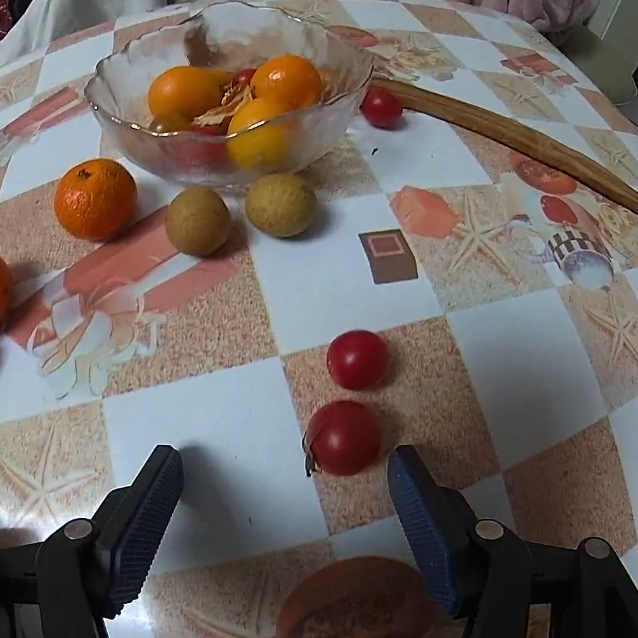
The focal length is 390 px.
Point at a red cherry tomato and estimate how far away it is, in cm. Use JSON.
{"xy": [344, 430], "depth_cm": 11.0}
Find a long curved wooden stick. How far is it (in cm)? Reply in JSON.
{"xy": [509, 132], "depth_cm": 17.8}
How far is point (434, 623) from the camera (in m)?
0.10
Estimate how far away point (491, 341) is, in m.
0.14
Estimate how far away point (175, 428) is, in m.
0.13
